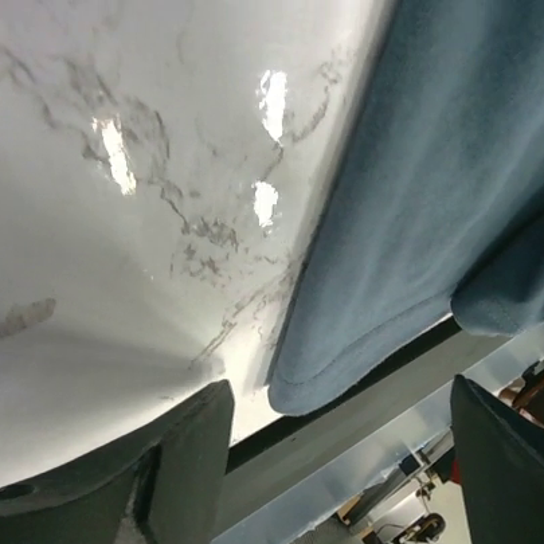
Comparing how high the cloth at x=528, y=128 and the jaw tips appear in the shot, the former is higher.
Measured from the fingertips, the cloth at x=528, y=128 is 82 mm away.
